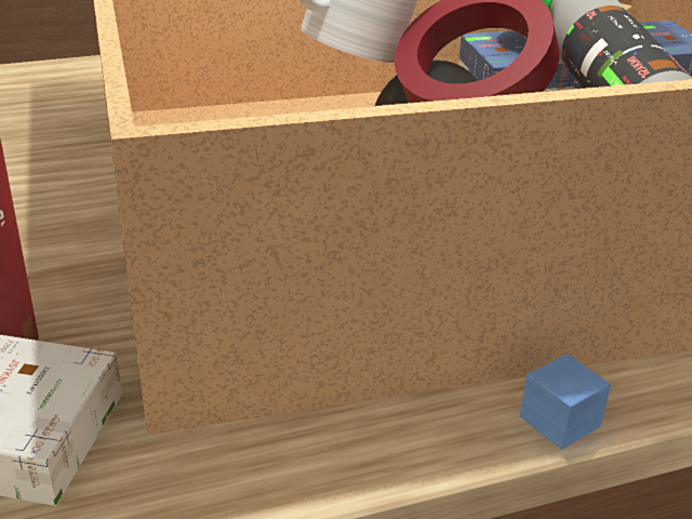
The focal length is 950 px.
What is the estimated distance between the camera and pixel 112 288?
601 mm

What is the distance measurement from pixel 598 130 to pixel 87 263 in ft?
1.12

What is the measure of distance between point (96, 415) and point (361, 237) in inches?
6.48

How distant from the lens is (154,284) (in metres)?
0.44

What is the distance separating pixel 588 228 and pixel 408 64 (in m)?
0.21

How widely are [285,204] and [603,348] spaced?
8.64 inches

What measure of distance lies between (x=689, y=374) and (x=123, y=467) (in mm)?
318

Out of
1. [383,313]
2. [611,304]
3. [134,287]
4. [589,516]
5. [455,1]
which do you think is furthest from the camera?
[589,516]

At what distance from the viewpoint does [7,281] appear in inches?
19.83

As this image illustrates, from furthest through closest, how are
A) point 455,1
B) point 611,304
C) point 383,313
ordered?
point 455,1 → point 611,304 → point 383,313

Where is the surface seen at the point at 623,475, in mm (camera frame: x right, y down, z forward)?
(148, 115, 508)

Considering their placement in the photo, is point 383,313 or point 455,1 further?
point 455,1

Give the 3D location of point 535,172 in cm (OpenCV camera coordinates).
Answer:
(9.3, -4.3, 46.5)

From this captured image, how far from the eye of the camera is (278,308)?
47.1 centimetres

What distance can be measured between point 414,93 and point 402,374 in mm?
204

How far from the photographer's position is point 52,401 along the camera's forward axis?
468 millimetres

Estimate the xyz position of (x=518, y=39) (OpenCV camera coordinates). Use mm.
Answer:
(142, -181, 783)

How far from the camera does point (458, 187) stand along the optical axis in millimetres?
458

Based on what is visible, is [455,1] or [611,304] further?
[455,1]

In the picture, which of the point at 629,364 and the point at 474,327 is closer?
the point at 474,327

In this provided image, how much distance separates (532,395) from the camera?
497mm

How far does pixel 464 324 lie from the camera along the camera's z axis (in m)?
0.51

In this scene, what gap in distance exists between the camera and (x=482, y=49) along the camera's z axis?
0.76 metres
